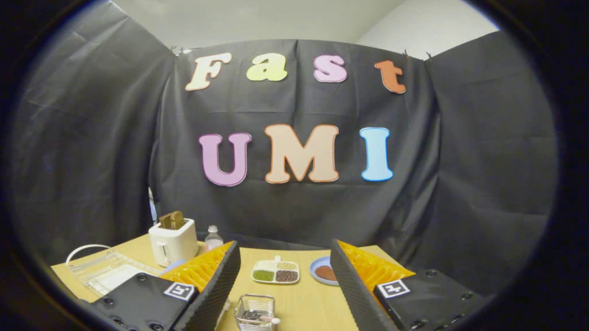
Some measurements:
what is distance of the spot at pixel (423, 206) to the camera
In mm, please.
828 mm
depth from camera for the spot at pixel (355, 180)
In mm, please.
894 mm
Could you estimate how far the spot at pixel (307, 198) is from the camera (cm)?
90.1 cm
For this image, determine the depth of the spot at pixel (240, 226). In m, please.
0.910 m
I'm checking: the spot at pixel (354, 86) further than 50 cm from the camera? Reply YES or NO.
YES
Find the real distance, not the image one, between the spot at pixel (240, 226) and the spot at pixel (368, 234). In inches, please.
26.4 in
